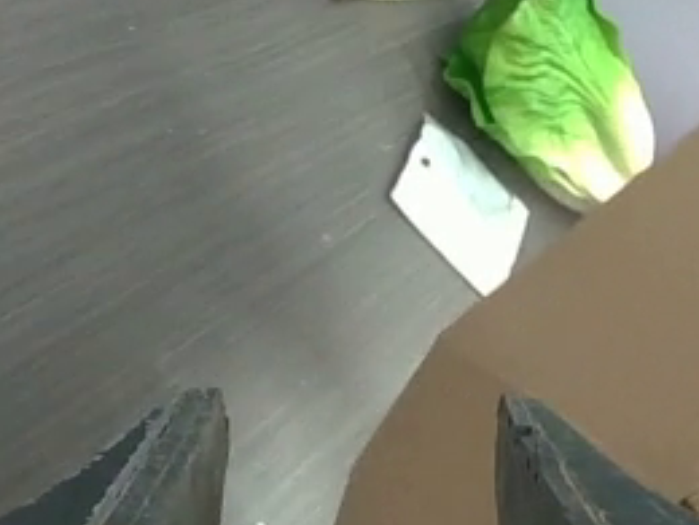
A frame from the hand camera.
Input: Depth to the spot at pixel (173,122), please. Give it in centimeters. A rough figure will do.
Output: The spot at pixel (173,122) sits about 55 cm away.
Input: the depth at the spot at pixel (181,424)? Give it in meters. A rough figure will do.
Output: The spot at pixel (181,424) sits about 0.12 m away.
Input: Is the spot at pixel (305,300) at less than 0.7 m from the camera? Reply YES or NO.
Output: YES
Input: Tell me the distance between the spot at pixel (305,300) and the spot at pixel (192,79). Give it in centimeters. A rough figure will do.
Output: Roughly 13 cm.
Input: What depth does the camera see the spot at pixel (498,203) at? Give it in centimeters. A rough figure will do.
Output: Roughly 72 cm.
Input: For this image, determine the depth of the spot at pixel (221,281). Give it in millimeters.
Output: Somewhere near 531 mm.
